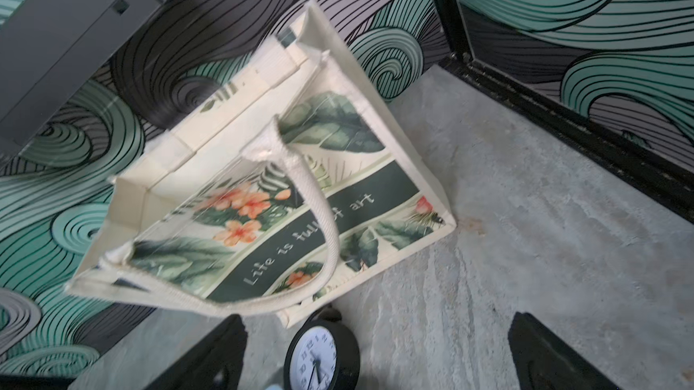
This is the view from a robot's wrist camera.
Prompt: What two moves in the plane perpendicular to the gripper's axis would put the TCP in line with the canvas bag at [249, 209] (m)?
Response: 0.113 meters to the left, then 0.045 meters down

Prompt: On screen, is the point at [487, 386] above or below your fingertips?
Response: below

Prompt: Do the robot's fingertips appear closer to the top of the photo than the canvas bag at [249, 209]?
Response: no

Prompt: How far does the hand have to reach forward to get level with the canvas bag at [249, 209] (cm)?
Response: 13.9 centimeters

